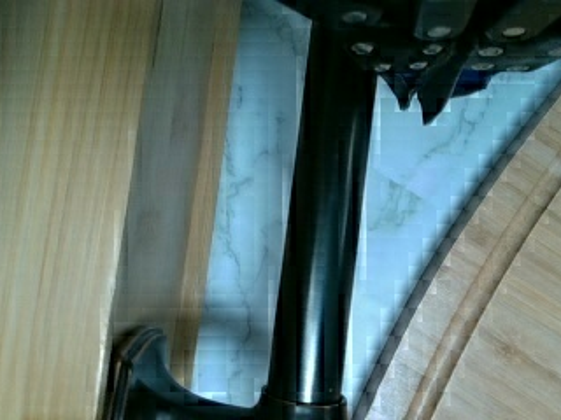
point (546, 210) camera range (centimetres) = 22.4
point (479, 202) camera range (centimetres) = 22.6
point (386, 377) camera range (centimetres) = 22.1
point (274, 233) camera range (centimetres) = 23.0
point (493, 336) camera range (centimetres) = 22.1
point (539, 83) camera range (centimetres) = 23.2
